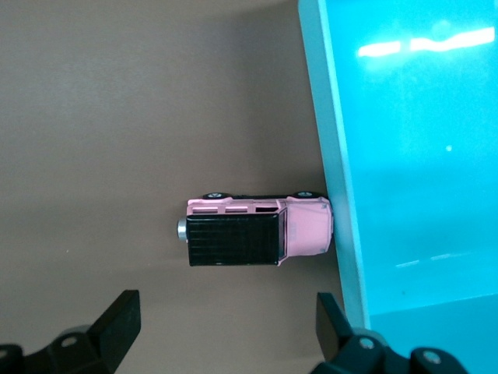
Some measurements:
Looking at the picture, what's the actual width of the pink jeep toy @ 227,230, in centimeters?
Looks like 5.8 centimeters.
